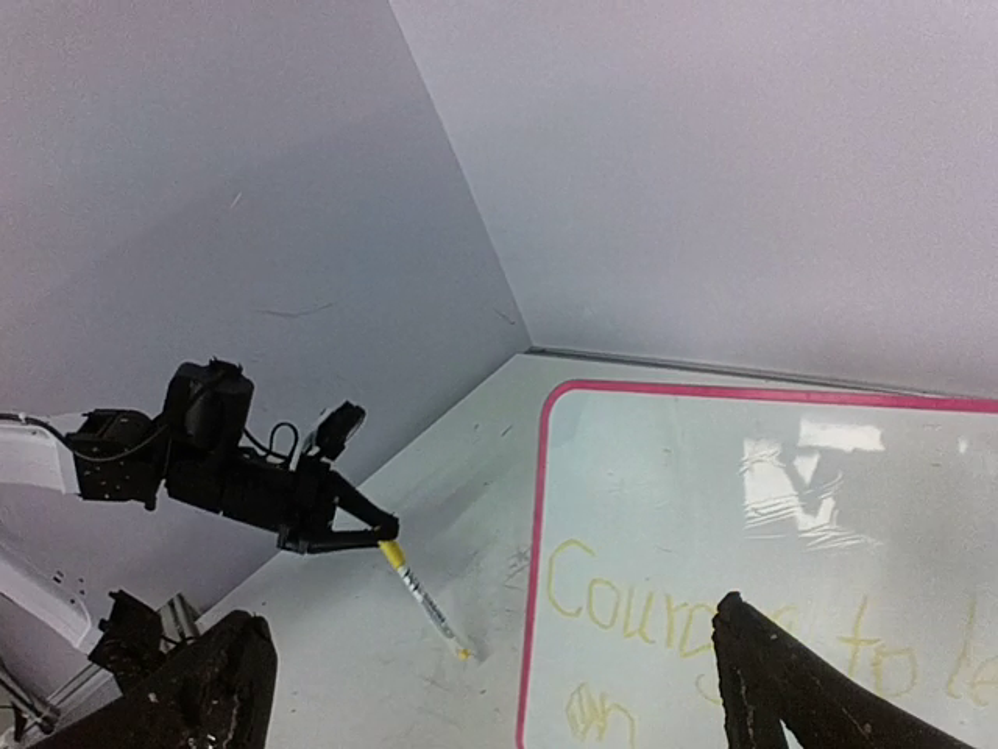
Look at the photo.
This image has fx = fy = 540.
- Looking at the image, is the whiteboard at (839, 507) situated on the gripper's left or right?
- Right.
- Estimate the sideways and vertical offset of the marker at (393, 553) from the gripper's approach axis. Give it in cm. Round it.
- 9 centimetres to the left, 26 centimetres down.
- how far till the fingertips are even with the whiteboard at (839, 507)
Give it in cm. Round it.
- ~9 centimetres.
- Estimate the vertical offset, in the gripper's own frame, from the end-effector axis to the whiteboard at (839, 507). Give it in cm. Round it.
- 5 centimetres down.
